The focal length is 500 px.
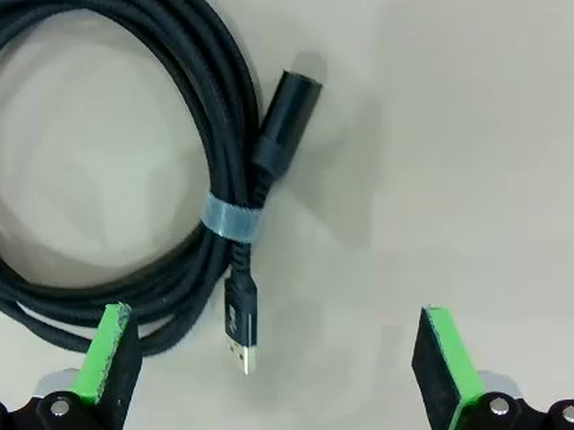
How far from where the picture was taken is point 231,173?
0.484ft

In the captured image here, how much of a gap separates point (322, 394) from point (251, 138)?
0.11m

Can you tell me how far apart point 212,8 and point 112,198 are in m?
0.07

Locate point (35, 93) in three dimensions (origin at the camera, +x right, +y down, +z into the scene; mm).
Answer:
(-85, -40, 151)

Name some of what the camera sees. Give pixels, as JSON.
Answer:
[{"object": "loose thin black coiled cable", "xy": [224, 143]}]

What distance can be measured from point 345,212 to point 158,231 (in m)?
0.06

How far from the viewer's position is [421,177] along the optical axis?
0.16 metres

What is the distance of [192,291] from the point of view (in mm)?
165

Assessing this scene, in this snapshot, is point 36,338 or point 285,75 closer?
point 285,75

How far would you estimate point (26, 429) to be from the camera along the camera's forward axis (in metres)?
0.09

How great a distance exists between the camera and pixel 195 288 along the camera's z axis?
0.16 meters

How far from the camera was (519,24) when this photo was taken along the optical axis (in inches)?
5.61

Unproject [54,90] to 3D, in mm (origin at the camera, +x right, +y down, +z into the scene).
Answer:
(-77, -41, 151)

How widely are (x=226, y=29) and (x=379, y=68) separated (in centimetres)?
4.8

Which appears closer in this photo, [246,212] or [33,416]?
[33,416]

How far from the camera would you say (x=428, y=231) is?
0.17m

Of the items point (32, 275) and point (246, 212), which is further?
point (32, 275)

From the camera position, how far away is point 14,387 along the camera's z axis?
0.20 metres
